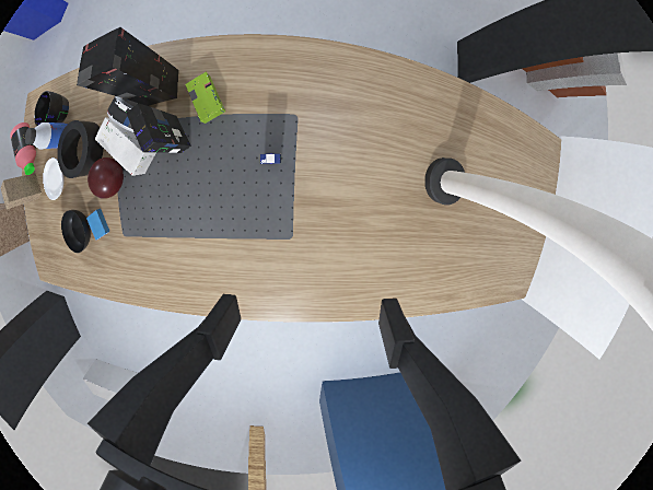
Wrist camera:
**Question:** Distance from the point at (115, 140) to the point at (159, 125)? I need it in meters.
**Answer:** ~0.13 metres

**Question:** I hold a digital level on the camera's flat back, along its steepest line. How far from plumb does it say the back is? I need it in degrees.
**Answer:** ~68 deg

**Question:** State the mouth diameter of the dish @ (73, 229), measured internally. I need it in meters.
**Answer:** ~0.09 metres

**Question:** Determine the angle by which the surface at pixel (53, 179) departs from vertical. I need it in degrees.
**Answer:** ~89 deg

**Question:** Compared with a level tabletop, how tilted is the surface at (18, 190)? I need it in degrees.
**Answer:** ~90 deg

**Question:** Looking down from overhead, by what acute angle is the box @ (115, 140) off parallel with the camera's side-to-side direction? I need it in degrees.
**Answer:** ~41 deg

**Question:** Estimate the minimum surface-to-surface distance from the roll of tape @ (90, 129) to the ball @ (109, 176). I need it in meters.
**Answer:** ~0.02 metres

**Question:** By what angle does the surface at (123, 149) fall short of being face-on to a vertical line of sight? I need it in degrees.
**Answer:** ~0 deg

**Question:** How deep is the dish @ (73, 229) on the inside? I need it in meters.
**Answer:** ~0.03 metres

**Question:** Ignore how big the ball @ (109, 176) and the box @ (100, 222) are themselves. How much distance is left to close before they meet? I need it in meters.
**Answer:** ~0.05 metres

